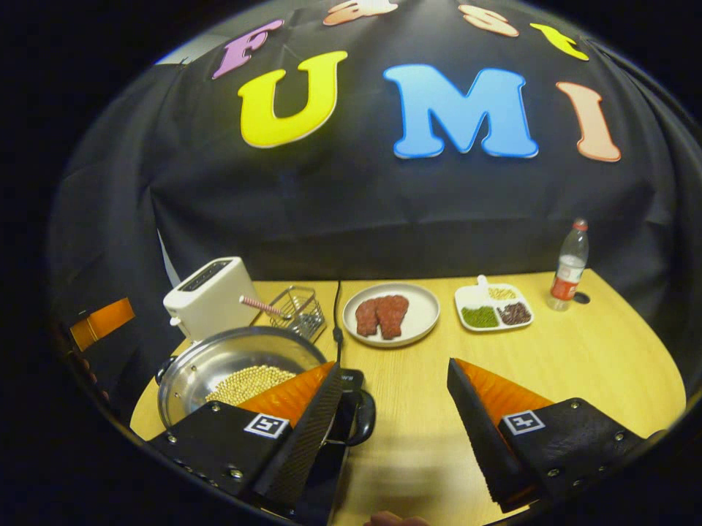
Who is nearer to the camera, pixel (456, 351) or pixel (405, 213)? Answer in a sentence. -> Looking at pixel (456, 351) and pixel (405, 213), the camera sits closer to pixel (456, 351).
Given pixel (272, 242) and pixel (520, 147), return the one farther from the camera. Answer in a sentence. -> Of pixel (272, 242) and pixel (520, 147), the camera is farther from pixel (272, 242).
Work out how far pixel (425, 180) is from the camera's viewpoint. A rough figure will do. Answer in a sentence. -> Along the camera's viewing axis, pixel (425, 180) is 48cm out.
What distance separates pixel (375, 394) from the camera? A rough figure will do. Answer in a sentence. -> In camera coordinates, pixel (375, 394) has a depth of 31cm.
camera to pixel (258, 183) distance pls
A rough figure will do. Answer in a sentence. -> The range from the camera to pixel (258, 183) is 57cm.
